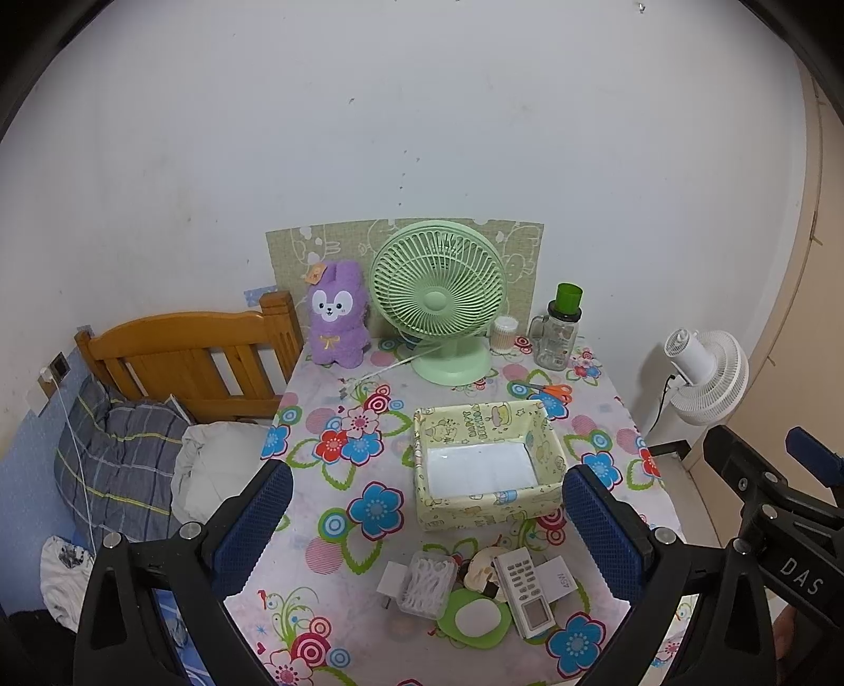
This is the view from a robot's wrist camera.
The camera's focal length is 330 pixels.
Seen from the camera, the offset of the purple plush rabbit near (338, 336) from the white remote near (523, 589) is 30 centimeters left, 34 centimeters up and 33 centimeters forward.
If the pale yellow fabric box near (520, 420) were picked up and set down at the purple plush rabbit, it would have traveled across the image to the left.
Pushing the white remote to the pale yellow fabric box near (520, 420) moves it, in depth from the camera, farther
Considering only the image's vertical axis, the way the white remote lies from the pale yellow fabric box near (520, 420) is down.
